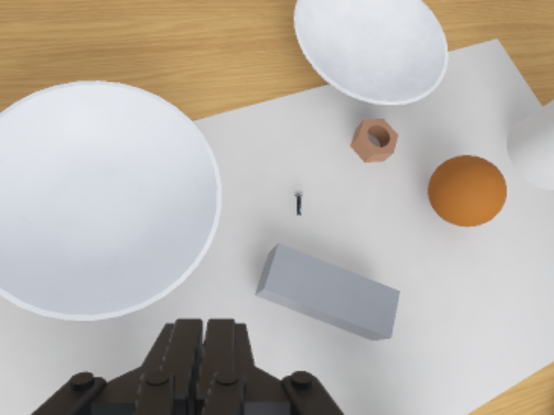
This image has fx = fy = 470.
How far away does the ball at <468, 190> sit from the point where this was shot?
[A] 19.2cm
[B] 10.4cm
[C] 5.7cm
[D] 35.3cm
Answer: [D] 35.3cm
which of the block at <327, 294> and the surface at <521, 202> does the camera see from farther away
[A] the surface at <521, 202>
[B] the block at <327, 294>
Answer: [A] the surface at <521, 202>
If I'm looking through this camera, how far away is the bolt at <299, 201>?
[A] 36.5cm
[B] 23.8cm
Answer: [A] 36.5cm
